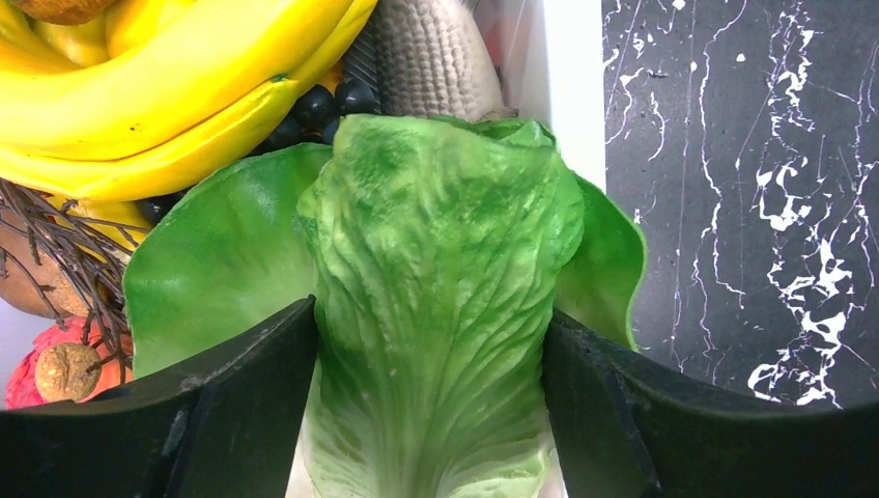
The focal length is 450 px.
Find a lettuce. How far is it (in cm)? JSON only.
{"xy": [435, 260], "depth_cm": 10.3}
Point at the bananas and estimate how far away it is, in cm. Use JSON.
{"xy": [157, 93], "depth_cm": 12.8}
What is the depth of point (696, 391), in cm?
7.4
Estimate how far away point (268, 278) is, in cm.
15.2
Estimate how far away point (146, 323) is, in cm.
15.0
